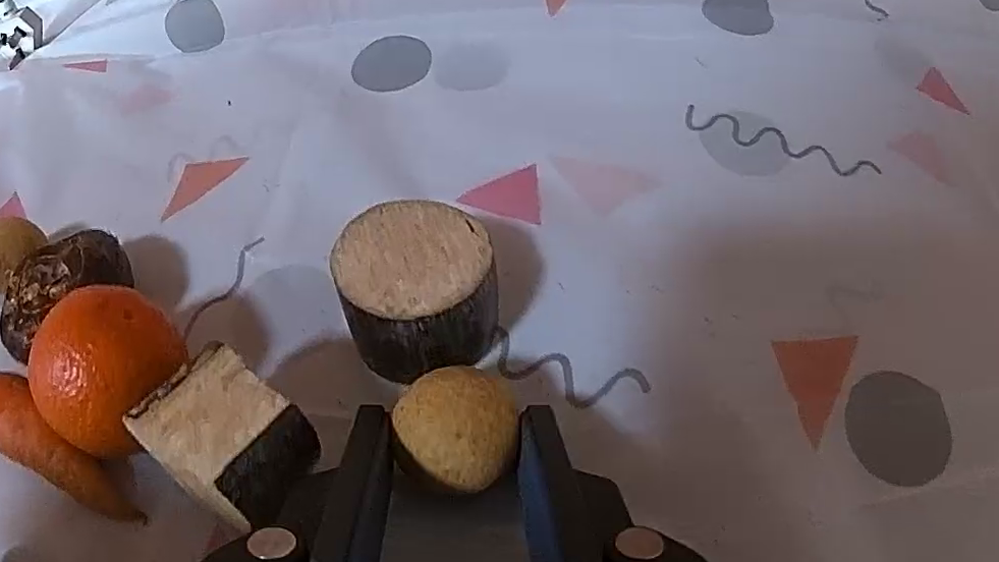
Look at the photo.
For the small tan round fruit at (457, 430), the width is 2.3 centimetres.
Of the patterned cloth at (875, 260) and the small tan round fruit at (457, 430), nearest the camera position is the small tan round fruit.
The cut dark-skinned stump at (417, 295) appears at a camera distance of 12.6 centimetres.
